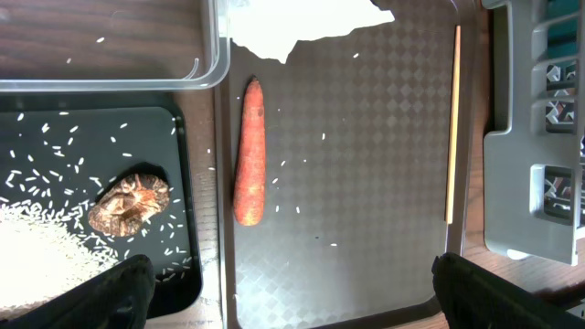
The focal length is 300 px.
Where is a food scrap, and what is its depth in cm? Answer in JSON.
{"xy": [128, 203], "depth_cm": 25.1}
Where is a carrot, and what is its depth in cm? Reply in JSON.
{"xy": [250, 156], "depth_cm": 27.7}
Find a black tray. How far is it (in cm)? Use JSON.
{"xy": [179, 145], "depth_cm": 27.2}
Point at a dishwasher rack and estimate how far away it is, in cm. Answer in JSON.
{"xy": [521, 156], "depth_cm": 34.8}
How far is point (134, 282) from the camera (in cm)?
8.5
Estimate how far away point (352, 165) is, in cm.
33.0
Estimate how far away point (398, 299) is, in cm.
37.4
